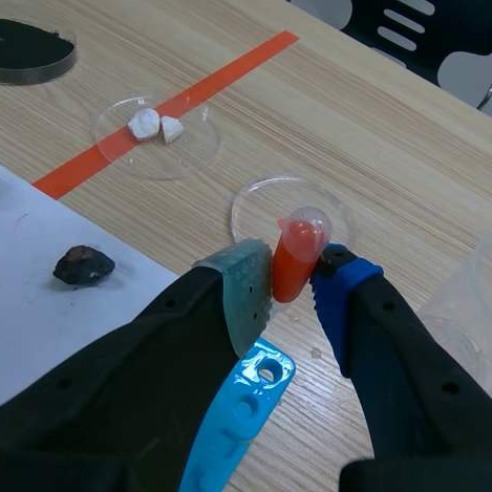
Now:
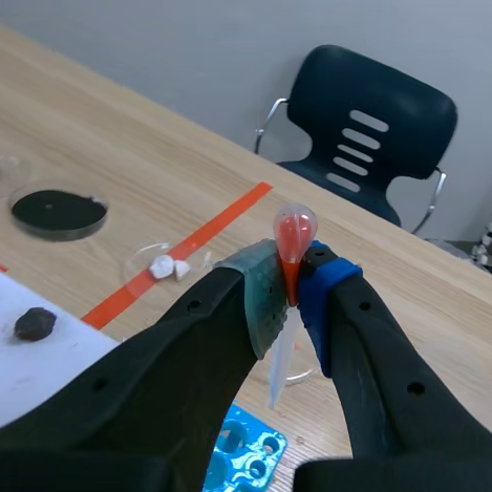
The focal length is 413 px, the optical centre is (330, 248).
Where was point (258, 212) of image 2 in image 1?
[278, 66]
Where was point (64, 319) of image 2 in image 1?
[10, 182]
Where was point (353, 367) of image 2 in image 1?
on the gripper
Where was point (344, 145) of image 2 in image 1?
[392, 10]
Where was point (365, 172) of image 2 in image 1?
[413, 47]
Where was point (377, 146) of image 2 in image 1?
[431, 11]
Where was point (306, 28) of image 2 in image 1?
out of view
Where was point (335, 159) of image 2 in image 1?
[379, 30]
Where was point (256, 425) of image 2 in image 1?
hidden
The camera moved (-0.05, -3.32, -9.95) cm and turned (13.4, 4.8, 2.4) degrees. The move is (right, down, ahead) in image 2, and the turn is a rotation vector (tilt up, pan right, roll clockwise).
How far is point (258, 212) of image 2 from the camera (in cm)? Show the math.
In image 1: (278, 66)
Lens distortion: small
Without the rotation = (278, 66) rotated by (-13.4, -4.8, -2.4) degrees = (242, 173)
Disparity in y = 173 - 212 = -39 px
Pixels from centre = 173 - 248 = -75 px
Depth = (focal length · move down - pixels from centre · move ahead) / disparity = (413 · (-3.32) - (-75) · (-9.95)) / (-39) = (-1371.16 - 746.25) / (-39) = -2117.41 / (-39) = 54.3 cm
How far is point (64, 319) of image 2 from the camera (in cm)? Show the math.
In image 1: (10, 182)
Lens distortion: too large to triangulate
Estimated depth ≈ 33.7 cm
